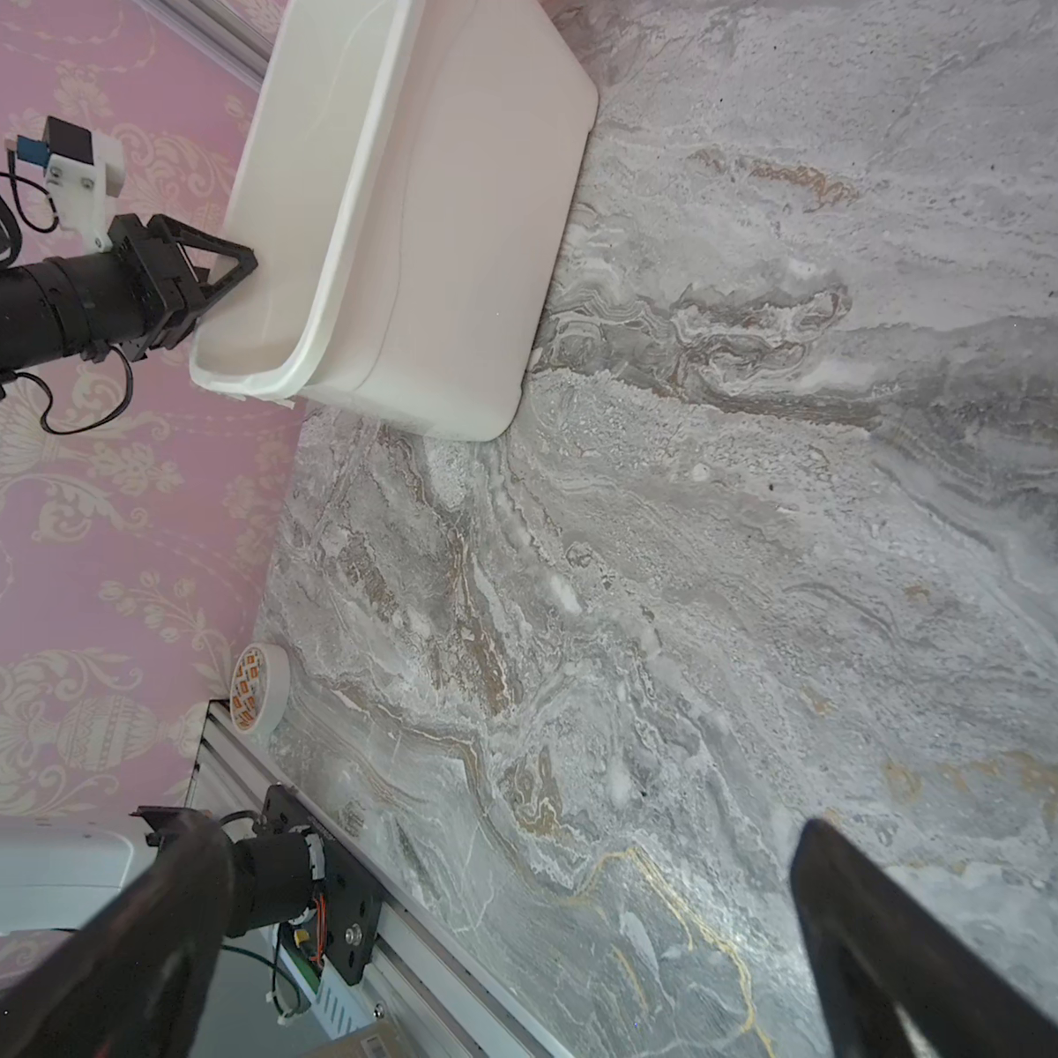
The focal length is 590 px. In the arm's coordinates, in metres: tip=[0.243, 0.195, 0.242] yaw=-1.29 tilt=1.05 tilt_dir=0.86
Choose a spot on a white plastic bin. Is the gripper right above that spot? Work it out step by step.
White plastic bin: pixel (434, 228)
Where the gripper would land: (882, 792)
Offset right in the image ≈ -0.160 m
Offset up in the image ≈ 0.300 m
Image right, in the arm's axes = (cos(yaw), sin(yaw)) = (cos(-1.29), sin(-1.29)) = (0.277, -0.961)
Image up, in the arm's axes = (-sin(yaw), cos(yaw)) = (0.961, 0.277)
Move = offset right × image right + offset up × image up = -0.160 × (0.277, -0.961) + 0.300 × (0.961, 0.277) = (0.244, 0.237) m
New position = tip + move = (0.243, 0.195) + (0.244, 0.237) = (0.487, 0.432) m
Distance to move = √(0.244² + 0.237²) = 0.340 m
Lined up (within 0.02 m)? 0.340 ≥ 0.02, so no
